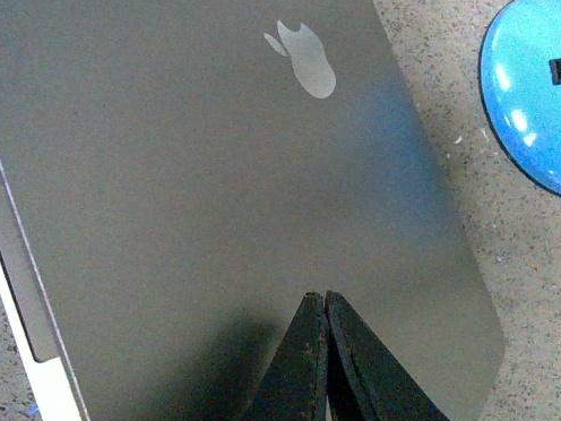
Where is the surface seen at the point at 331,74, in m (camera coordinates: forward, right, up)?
(0.174, 0.020, 0.053)

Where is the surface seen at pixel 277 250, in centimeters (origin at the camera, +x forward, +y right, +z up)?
(11.7, -0.1, -1.0)

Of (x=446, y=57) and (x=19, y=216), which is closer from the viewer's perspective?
(x=19, y=216)

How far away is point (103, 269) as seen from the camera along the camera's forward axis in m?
0.084

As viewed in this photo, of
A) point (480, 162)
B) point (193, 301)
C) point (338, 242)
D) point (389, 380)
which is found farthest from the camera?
point (480, 162)

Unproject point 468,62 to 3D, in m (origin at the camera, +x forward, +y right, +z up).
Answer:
(0.277, 0.116, 0.091)

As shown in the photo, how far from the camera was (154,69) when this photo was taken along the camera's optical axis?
104 mm

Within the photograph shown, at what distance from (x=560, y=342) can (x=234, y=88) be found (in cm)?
24.9

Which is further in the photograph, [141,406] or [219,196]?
[219,196]

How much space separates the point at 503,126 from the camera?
0.870ft

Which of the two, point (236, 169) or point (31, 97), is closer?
point (31, 97)

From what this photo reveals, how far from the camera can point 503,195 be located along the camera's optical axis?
26.8 cm

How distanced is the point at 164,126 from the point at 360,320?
0.060 m

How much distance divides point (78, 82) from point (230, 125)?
3.9 centimetres

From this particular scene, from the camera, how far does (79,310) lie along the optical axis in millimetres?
79

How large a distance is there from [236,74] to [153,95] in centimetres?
3.1

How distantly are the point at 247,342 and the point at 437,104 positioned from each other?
21.2 cm

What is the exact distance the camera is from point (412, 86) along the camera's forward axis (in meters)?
0.261

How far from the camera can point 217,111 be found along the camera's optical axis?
0.116m

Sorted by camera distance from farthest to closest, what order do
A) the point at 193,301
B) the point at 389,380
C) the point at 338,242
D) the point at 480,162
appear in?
the point at 480,162
the point at 338,242
the point at 193,301
the point at 389,380

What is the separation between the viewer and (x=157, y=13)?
0.361ft

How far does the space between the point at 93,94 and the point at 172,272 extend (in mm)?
40

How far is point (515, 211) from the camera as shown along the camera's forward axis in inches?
10.56
